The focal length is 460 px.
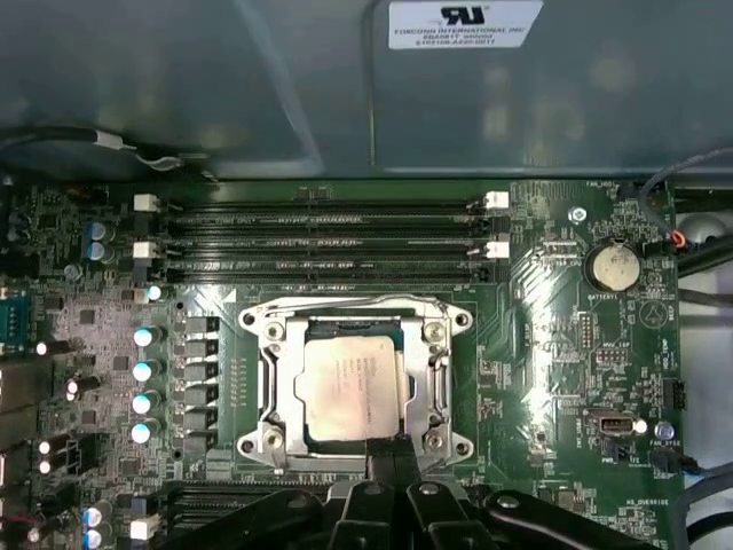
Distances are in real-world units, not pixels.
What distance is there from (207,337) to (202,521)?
3.10 inches

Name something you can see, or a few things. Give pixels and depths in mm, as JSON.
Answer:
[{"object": "cpu", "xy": [349, 391], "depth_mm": 191}]

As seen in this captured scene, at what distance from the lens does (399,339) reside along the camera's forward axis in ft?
0.642

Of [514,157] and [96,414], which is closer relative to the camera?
[514,157]

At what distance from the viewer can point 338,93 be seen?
12.6 centimetres

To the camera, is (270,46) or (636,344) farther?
(636,344)

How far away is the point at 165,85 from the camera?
12.5 cm

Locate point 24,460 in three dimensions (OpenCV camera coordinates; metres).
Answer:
(-0.150, 0.079, 0.198)

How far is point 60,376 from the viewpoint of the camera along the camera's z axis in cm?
20.3

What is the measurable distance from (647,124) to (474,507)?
5.21 inches

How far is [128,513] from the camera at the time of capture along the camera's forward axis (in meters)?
0.199

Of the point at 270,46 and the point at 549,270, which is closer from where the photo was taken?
the point at 270,46

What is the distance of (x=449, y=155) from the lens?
180mm

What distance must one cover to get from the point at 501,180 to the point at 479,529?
15.2 cm

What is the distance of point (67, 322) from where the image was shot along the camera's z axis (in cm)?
20.4

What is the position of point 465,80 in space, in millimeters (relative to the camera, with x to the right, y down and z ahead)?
(27, -52, 119)

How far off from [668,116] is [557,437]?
0.133 metres

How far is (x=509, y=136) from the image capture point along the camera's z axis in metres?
0.160
